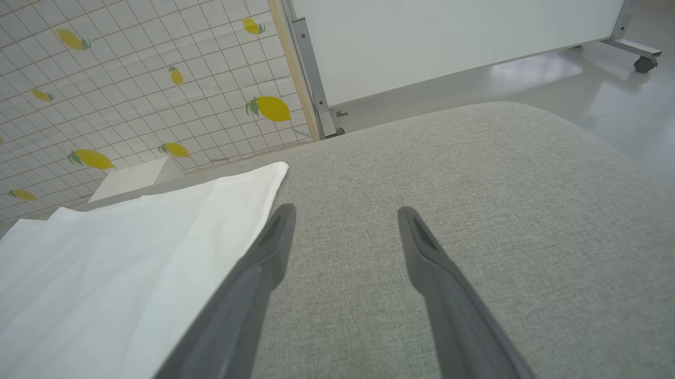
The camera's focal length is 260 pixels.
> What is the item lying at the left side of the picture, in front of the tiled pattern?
It is a piece of white fabric.
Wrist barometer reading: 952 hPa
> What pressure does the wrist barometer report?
The wrist barometer reports 952 hPa.
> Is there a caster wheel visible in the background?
Yes, there is a caster wheel on the floor in the background.
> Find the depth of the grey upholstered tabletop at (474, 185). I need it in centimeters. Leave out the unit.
20.9
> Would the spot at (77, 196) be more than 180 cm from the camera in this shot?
No.
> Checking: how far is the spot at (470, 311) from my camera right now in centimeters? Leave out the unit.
6.4
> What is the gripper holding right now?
Nothing, it is empty.
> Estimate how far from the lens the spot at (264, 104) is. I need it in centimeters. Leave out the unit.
69.5
